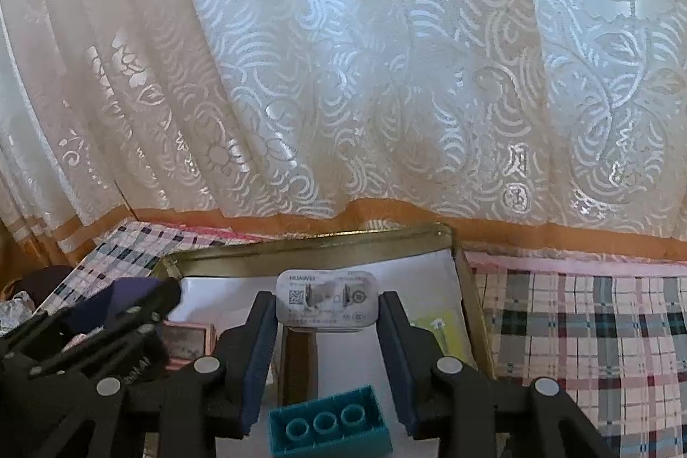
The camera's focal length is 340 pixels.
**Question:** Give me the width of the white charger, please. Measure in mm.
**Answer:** 22 millimeters

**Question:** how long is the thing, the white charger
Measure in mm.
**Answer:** 35 millimeters

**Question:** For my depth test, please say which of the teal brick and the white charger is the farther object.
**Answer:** the teal brick

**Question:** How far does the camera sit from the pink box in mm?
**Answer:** 221 millimeters

